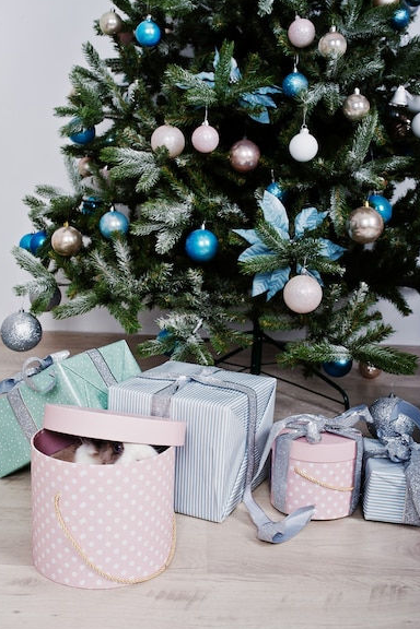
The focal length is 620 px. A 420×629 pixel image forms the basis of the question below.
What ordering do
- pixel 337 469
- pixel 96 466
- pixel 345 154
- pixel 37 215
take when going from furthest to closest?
pixel 37 215, pixel 345 154, pixel 337 469, pixel 96 466

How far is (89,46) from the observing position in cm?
145

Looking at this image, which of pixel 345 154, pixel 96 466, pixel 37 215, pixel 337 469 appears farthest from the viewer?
pixel 37 215

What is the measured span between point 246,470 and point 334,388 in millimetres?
711

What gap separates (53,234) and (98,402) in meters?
0.52

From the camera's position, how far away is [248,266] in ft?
4.15

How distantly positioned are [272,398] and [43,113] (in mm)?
1343

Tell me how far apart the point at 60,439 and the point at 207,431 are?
25 cm

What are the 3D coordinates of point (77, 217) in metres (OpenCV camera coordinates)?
(-0.33, -0.24, 1.55)

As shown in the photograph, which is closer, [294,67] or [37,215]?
[294,67]

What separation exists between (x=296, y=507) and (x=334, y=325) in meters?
0.43

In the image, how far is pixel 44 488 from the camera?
0.87 m

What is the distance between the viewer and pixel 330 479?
1.07 meters

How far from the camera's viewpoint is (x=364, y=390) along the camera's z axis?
177cm

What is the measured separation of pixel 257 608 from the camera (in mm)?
857

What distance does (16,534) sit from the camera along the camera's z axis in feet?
3.34

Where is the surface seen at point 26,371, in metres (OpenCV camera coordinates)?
(-0.36, 0.11, 1.22)

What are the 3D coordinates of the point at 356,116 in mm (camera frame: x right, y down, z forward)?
(310, -421, 1317)

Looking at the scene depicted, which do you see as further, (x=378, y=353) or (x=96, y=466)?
(x=378, y=353)

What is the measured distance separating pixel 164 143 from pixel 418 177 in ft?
2.02

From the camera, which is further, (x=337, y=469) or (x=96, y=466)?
(x=337, y=469)

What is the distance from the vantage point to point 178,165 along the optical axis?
1.36 metres

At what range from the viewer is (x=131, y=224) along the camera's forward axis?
1384 millimetres
